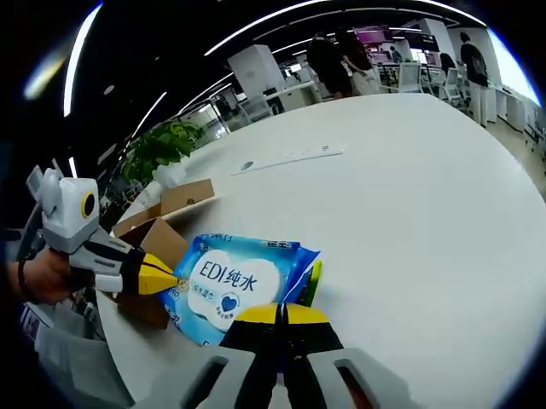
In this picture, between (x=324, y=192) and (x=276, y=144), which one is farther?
(x=276, y=144)

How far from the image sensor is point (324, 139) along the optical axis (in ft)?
1.331

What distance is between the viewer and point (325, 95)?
7.685 ft

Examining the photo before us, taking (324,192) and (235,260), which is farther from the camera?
(324,192)

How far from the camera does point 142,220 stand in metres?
0.443

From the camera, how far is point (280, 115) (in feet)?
2.791

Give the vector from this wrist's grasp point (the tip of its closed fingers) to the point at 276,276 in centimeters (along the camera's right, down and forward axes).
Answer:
(-1.5, -1.0, 0.8)

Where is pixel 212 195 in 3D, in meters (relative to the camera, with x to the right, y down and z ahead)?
(-0.152, -0.052, 0.379)

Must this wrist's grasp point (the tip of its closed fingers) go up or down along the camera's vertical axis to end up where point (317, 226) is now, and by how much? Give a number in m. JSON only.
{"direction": "up", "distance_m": 0.046}

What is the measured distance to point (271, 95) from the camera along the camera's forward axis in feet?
8.751

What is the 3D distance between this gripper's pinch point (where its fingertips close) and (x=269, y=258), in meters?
0.038

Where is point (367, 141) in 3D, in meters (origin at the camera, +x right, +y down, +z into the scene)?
(0.183, -0.166, 0.328)

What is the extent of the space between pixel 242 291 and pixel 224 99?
6192 mm

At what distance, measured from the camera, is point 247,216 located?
30.0cm

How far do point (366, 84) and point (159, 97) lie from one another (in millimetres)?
5373

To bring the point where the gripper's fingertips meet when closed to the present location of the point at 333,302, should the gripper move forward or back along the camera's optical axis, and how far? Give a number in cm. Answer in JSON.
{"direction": "forward", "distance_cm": 2.2}

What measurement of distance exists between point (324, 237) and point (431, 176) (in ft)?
0.626

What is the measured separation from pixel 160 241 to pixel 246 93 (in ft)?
18.672

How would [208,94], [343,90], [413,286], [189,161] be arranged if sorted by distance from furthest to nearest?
[208,94] → [343,90] → [189,161] → [413,286]

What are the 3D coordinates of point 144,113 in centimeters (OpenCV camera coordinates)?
(-430.0, -331.9, 372.0)

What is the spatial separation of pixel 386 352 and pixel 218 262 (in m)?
0.176

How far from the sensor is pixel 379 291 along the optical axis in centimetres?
13.7

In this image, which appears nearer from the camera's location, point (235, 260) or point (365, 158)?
point (235, 260)

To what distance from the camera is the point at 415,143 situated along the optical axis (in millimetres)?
261

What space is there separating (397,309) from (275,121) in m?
0.862

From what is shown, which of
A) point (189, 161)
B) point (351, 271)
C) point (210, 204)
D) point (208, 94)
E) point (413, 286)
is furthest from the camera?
point (208, 94)

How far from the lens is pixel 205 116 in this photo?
4886 mm
